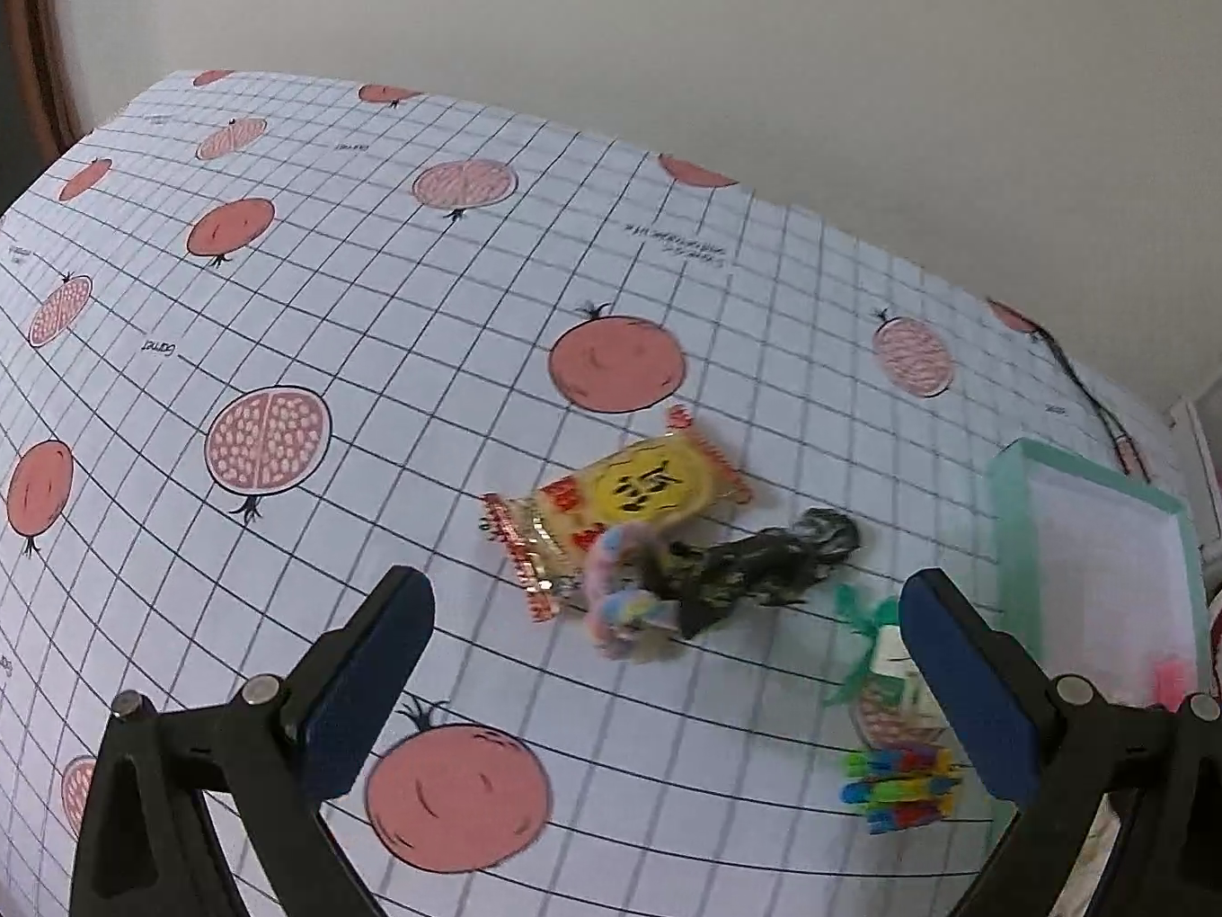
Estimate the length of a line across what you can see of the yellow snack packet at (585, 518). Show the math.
True size ~ 9.8 cm
Edges: (512, 559), (716, 446)
Size in the image = sqrt((716 - 512)**2 + (559 - 446)**2) = 233 px
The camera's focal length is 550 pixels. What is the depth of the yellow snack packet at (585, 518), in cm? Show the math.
Depth = focal length * true size / size in the image = 550 * 9.8 / 233 = 23.1 cm
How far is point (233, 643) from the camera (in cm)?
16.1
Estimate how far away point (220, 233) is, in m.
0.268
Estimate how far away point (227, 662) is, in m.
0.156
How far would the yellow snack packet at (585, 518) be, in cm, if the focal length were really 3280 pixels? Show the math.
Depth = focal length * true size / size in the image = 3280 * 9.8 / 233 = 138.0 cm
